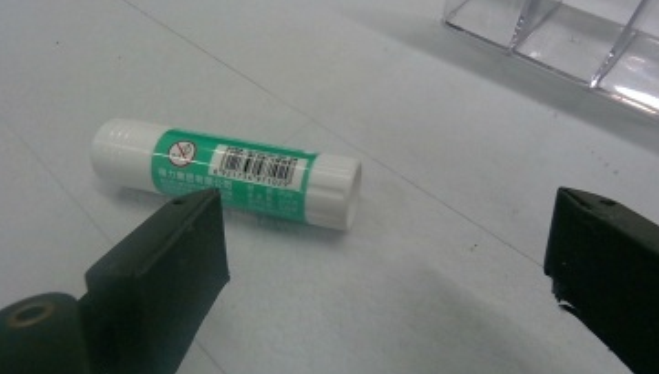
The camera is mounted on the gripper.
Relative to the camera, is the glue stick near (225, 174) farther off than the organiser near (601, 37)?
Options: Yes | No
No
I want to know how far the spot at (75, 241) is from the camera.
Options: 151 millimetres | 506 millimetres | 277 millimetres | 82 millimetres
151 millimetres
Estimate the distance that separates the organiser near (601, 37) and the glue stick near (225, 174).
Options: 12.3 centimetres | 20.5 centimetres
20.5 centimetres
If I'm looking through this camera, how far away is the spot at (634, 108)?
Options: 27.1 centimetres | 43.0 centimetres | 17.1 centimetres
17.1 centimetres
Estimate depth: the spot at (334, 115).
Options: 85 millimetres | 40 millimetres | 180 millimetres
180 millimetres
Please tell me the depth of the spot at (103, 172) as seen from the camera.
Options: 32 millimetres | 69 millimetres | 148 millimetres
148 millimetres
